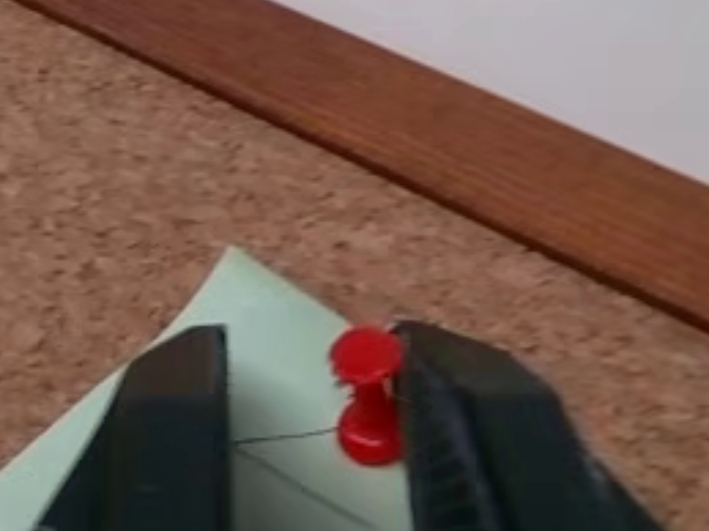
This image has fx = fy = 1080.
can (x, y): not visible
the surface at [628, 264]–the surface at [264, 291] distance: 0.038m
